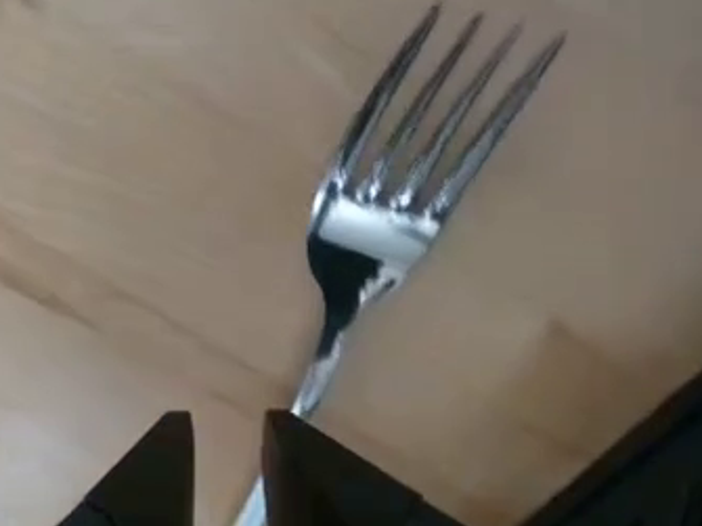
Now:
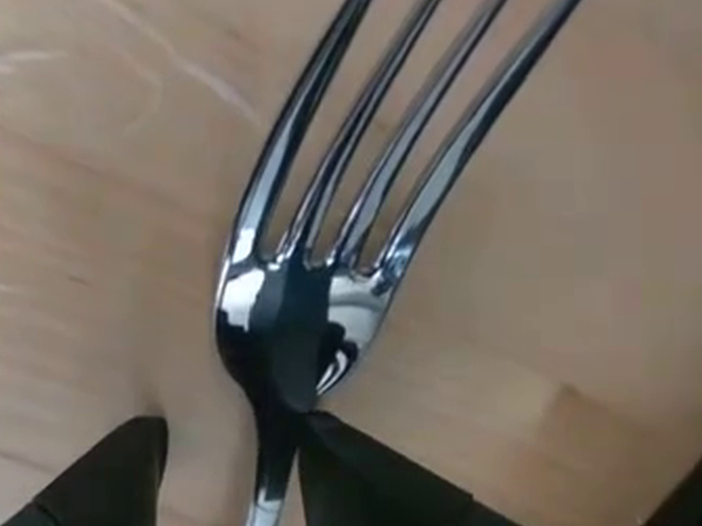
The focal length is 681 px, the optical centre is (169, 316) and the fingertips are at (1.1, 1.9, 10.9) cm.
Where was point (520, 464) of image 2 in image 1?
[516, 380]
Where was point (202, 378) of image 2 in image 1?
[293, 265]
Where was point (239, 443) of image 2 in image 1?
[310, 319]
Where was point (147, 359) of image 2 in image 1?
[258, 244]
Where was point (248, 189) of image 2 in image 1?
[343, 142]
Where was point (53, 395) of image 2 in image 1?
[188, 267]
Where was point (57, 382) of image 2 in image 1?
[192, 258]
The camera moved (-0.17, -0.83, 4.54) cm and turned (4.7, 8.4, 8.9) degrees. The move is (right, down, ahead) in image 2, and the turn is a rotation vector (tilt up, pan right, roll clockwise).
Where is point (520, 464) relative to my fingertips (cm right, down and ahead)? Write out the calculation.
Match in image 1: (516, 380)
Lens distortion: small
Without the rotation = (516, 380) rotated by (-4.7, -8.4, -8.9) degrees = (410, 387)
Disparity in x = 410 - 520 = -110 px
Pixels from centre = 410 - 169 = 241 px
Depth = (focal length * move right - pixels from centre * move ahead) / disparity = (681 * (-0.17) - 241 * 4.54) / (-110) = (-115.77 - 1094.14) / (-110) = -1209.91 / (-110) = 11.0 cm
Right of the camera = (x - centre x) * depth / focal length = (520 - 169) * 11.0 / 681 = 5.7 cm
Down from the camera = (y - centre y) * depth / focal length = (464 - 316) * 11.0 / 681 = 2.4 cm
Offset = (right, down, depth) - fingertips = (5.7, 2.4, 11.0) - (1.1, 1.9, 10.9) = (4.6, 0.5, 0.1) cm
Would the fingertips close on that exact spot? maybe
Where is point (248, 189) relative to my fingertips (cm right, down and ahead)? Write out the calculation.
Match in image 1: (343, 142)
Lens distortion: small
Without the rotation = (343, 142) rotated by (-4.7, -8.4, -8.9) degrees = (215, 187)
Disparity in x = 215 - 248 = -33 px
Pixels from centre = 215 - 169 = 46 px
Depth = (focal length * move right - pixels from centre * move ahead) / disparity = (681 * (-0.17) - 46 * 4.54) / (-33) = (-115.77 - 208.84) / (-33) = -324.61 / (-33) = 9.8 cm
Right of the camera = (x - centre x) * depth / focal length = (248 - 169) * 9.8 / 681 = 1.1 cm
Down from the camera = (y - centre y) * depth / focal length = (189 - 316) * 9.8 / 681 = -1.8 cm
Offset = (right, down, depth) - fingertips = (1.1, -1.8, 9.8) - (1.1, 1.9, 10.9) = (0.0, -3.7, -1.1) cm
Would the fingertips close on that exact spot? no
